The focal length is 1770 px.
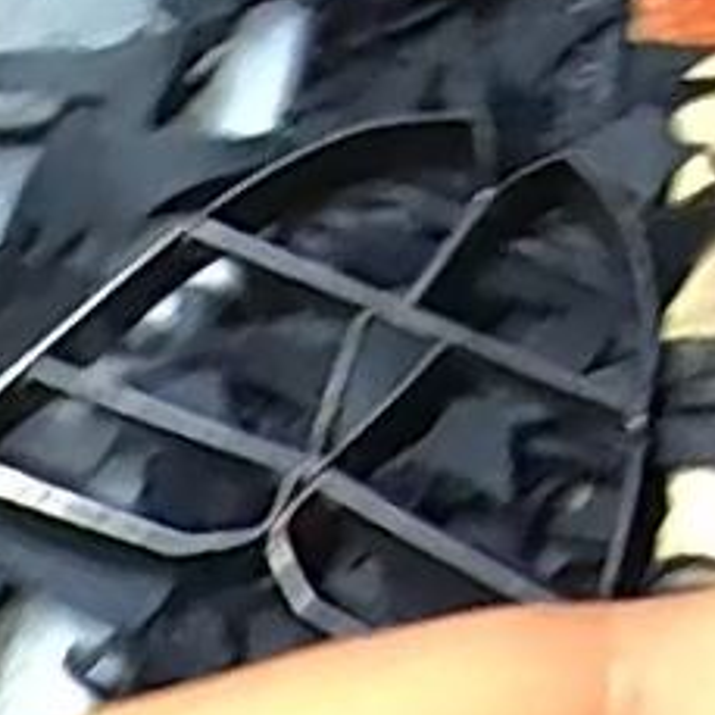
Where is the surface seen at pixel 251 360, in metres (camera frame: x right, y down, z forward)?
(-0.041, 0.001, 0.679)

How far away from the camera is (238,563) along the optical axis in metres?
0.582

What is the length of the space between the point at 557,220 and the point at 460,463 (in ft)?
0.369

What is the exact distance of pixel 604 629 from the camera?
16.62 inches

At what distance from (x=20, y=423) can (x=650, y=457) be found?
0.718 feet

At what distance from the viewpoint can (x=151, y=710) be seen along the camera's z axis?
42.1cm

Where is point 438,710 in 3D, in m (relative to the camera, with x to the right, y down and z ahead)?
(0.019, 0.081, 0.408)

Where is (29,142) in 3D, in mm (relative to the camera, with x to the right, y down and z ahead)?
(-137, -90, 740)

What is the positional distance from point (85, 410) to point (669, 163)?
0.825 feet

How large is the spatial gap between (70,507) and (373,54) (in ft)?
1.039

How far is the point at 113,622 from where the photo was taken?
23.07 inches

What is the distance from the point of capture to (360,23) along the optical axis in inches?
32.04

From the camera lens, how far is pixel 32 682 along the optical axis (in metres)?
0.597

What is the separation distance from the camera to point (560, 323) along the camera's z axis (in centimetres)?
65.9

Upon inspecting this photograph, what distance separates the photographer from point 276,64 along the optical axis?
0.791 metres

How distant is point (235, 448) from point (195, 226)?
3.90 inches

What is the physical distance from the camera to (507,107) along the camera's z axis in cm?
69.7

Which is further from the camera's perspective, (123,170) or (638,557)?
(123,170)

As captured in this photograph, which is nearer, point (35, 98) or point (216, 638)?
point (216, 638)

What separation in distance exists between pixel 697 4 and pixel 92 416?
13.79 inches
